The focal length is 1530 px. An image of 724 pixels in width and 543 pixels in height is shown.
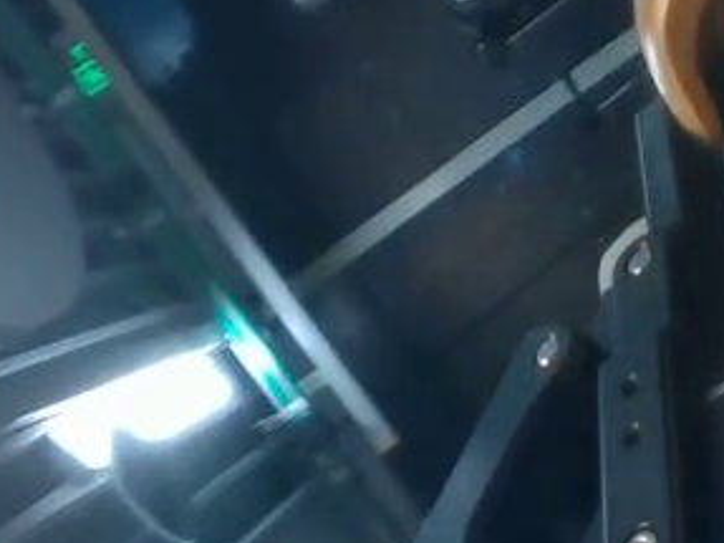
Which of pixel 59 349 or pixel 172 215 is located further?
pixel 172 215

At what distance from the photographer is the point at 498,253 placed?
486.3 cm

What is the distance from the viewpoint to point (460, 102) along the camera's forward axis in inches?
190.29

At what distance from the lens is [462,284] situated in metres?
4.91

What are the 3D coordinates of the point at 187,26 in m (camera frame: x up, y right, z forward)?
(0.735, -0.517, 4.776)

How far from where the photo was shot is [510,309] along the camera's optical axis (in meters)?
4.88

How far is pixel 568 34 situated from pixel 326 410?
1.39 m

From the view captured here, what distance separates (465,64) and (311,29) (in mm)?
496

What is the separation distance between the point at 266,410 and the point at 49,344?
3.056ft

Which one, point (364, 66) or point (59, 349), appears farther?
point (364, 66)

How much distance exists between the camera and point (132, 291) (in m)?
4.55

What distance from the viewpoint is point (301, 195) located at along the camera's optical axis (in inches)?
196.49

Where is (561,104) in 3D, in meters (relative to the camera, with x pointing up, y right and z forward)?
(0.517, 0.614, 4.729)

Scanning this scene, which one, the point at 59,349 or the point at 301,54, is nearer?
the point at 59,349

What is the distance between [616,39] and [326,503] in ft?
5.46

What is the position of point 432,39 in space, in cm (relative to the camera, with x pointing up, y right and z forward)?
(72.3, 22.1, 482.1)

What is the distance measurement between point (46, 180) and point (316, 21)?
104.6 cm

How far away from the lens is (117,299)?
14.623 feet

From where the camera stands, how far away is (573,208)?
4770 millimetres

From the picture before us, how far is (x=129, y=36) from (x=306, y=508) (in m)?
1.53

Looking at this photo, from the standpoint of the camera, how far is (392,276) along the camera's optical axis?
4.96 m
